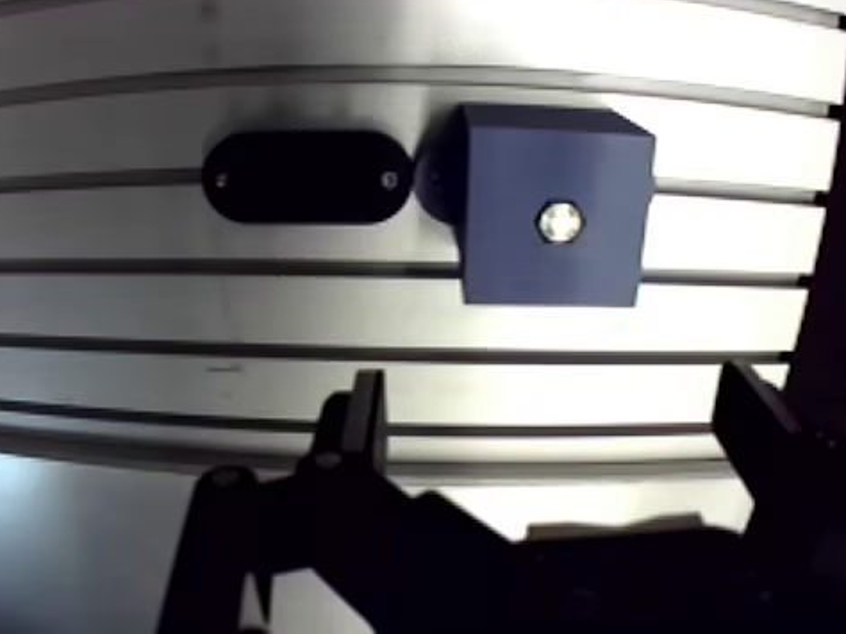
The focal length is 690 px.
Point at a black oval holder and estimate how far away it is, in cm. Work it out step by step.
Pixel: (307, 177)
Endpoints: (200, 174), (413, 174)
Apparent size = 413 - 200 = 213 px
Actual size ≈ 10.4 cm
Distance = focal length * actual size / apparent size = 690 * 10.4 / 213 = 33.7 cm
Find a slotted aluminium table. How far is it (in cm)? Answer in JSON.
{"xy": [74, 311], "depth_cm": 36.2}
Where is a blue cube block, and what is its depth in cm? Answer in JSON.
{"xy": [511, 166], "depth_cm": 25.9}
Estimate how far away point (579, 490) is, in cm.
40.4
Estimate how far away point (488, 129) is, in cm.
25.3
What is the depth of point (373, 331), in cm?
36.8
